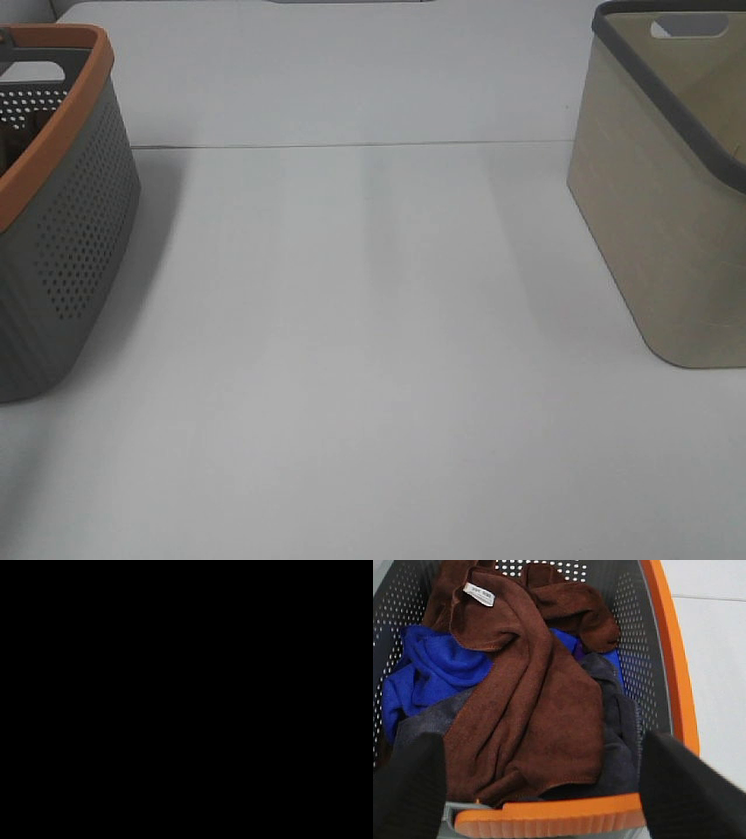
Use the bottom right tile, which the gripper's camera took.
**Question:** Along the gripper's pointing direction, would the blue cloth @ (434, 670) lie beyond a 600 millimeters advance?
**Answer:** no

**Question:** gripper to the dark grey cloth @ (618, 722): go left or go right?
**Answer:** To line up with the dark grey cloth @ (618, 722), the gripper must shift right.

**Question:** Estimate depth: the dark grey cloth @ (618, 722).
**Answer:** The z-distance from the camera to the dark grey cloth @ (618, 722) is 393 millimeters.

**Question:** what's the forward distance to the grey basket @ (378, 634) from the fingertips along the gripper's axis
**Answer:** Only counting the approach direction, the grey basket @ (378, 634) is forward of the fingertip plane by 298 millimeters.

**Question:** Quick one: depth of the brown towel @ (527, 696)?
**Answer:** The range from the camera to the brown towel @ (527, 696) is 392 millimeters.

